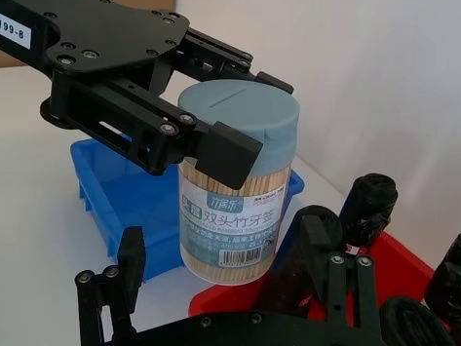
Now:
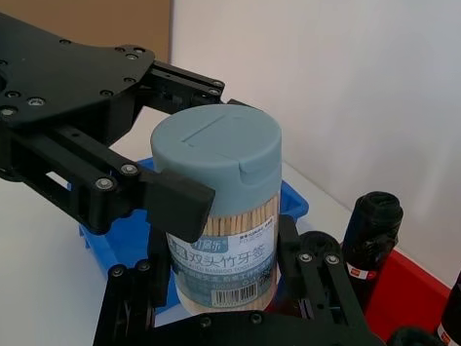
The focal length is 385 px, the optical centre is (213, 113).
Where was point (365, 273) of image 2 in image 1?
[357, 249]
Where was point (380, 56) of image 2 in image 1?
[386, 44]
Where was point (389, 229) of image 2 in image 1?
[384, 209]
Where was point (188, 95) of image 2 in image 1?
[218, 63]
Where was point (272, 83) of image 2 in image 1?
[274, 63]
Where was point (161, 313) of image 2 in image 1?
[157, 275]
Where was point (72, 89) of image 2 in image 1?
[121, 46]
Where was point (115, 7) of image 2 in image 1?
out of view
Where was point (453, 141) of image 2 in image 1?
[448, 132]
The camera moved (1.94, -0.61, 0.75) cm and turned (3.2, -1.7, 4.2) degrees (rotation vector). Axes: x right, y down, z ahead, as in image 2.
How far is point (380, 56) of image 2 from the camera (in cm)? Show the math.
Match in image 1: (386, 44)
Lens distortion: small
Corrected for the turn = (386, 44) rotated by (-3.2, 1.7, -4.2) degrees = (393, 52)
Parallax in x = 393 - 380 = 13 px
Pixels from centre = 393 - 213 = 180 px
Depth = (focal length * move right - pixels from centre * move ahead) / parallax = (385 * 1.94 - 180 * 0.75) / 13 = (746.9 - 135) / 13 = 611.9 / 13 = 47.1 cm
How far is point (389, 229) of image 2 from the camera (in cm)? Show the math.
Match in image 1: (384, 209)
Lens distortion: small
Corrected for the turn = (384, 209) rotated by (-3.2, 1.7, -4.2) degrees = (408, 220)
Parallax in x = 408 - 389 = 19 px
Pixels from centre = 408 - 213 = 195 px
Depth = (focal length * move right - pixels from centre * move ahead) / parallax = (385 * 1.94 - 195 * 0.75) / 19 = (746.9 - 146.25) / 19 = 600.65 / 19 = 31.6 cm
